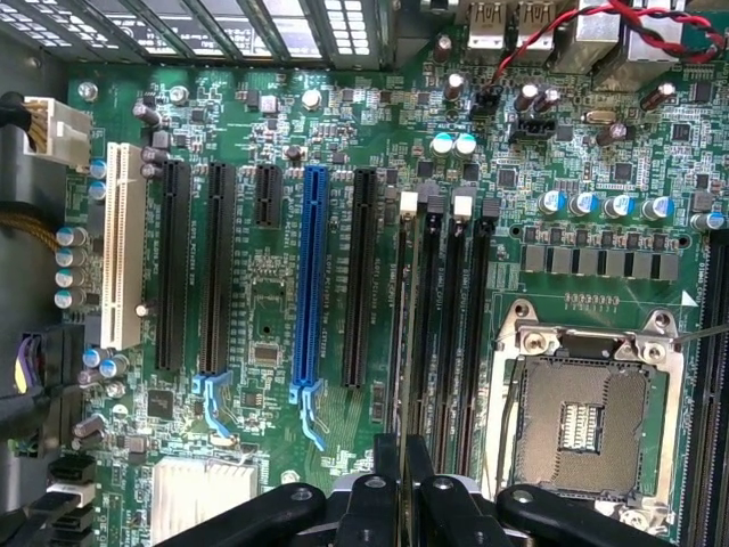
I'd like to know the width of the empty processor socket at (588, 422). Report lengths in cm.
4.9 cm
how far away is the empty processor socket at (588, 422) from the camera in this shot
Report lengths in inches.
7.3 in
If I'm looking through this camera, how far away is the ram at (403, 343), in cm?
19.0 cm
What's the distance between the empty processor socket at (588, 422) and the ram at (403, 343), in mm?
84 mm
